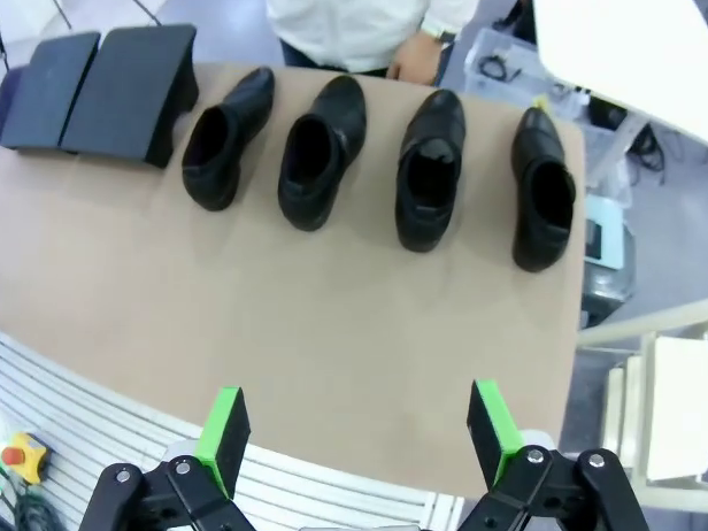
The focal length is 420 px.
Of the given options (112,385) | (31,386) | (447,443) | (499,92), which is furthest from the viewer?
(499,92)

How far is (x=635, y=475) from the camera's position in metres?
0.656

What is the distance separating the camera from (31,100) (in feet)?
2.008

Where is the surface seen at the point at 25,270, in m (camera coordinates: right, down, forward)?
(-0.585, 0.006, 0.584)

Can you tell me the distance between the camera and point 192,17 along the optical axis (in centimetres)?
191.4

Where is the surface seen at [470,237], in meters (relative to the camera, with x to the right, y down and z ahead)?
(0.161, -0.039, 0.563)

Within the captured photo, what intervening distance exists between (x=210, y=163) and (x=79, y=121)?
1.041 feet

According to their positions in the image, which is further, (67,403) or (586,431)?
(586,431)

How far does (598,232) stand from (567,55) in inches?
20.50

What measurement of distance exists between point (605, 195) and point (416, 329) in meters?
1.336

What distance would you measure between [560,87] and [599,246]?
3.588 feet

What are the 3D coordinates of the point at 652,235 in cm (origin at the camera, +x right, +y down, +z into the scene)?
(127.2, -13.6, 146.7)

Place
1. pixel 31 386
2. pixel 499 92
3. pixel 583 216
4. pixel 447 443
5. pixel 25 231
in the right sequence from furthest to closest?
pixel 499 92, pixel 31 386, pixel 25 231, pixel 583 216, pixel 447 443

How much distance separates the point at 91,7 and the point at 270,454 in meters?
3.141

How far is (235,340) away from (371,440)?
0.219 meters

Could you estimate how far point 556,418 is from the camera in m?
0.478

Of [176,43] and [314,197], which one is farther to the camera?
[176,43]

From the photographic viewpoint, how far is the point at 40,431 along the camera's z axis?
62.4cm

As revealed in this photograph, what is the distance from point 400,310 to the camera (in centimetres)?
53.5

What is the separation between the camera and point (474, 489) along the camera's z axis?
1.501 ft

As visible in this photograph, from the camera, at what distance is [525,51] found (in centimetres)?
169.3

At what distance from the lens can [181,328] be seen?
54.2 cm
